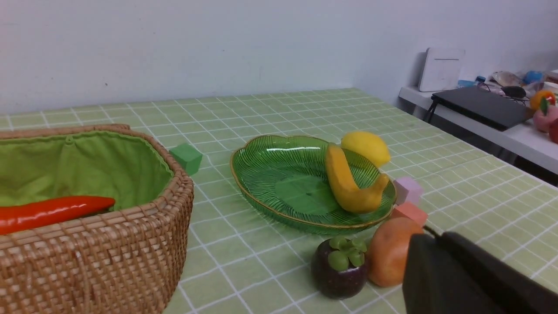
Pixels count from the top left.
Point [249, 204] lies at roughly 532 mm from the camera.
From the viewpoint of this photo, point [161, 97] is 783 mm away.
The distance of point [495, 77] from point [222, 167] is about 1479 mm.
